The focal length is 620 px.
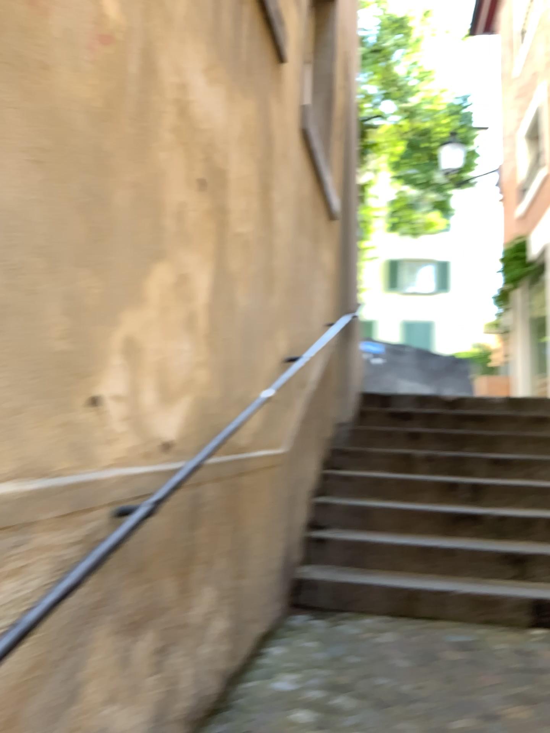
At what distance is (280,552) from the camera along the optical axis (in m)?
2.97

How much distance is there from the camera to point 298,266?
3549 millimetres

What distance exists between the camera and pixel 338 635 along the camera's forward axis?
2.61 metres

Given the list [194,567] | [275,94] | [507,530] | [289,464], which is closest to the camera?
[194,567]

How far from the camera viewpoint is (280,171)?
2998 millimetres

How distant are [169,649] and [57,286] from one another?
1.00 metres

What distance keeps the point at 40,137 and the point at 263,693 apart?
1799mm

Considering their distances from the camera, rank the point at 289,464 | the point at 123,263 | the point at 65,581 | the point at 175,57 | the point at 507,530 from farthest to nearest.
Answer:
1. the point at 507,530
2. the point at 289,464
3. the point at 175,57
4. the point at 123,263
5. the point at 65,581

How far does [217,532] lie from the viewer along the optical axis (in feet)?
6.49

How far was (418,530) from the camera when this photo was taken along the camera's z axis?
3.56 m

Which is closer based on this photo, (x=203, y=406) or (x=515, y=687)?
(x=203, y=406)

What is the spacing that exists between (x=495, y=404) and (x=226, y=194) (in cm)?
347

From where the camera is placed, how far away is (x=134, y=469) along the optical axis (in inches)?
54.6

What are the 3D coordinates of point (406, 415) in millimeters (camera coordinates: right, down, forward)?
(1032, 401, 4863)

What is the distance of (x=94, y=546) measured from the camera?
1155mm

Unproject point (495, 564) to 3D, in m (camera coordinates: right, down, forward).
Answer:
(1.15, 1.05, 3.23)

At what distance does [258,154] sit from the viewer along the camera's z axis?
2539 mm

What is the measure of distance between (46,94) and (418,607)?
279cm

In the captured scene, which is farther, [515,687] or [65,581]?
[515,687]

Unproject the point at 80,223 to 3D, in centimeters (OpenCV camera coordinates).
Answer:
(-38, -27, 118)

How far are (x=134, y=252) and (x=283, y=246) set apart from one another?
175cm

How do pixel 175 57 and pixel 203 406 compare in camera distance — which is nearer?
pixel 175 57

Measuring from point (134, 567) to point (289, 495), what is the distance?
185 centimetres
